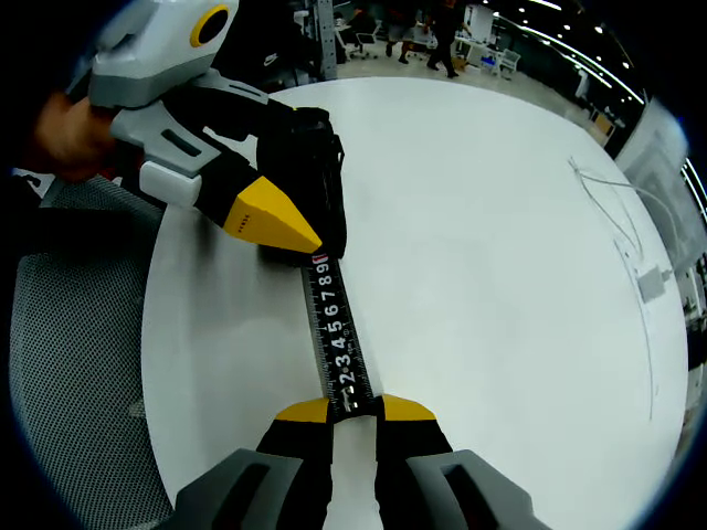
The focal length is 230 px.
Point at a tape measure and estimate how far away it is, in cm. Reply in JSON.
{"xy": [343, 367], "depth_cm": 11.0}
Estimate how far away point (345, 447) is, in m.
0.109
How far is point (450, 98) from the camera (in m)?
0.286
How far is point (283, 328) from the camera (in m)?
0.139
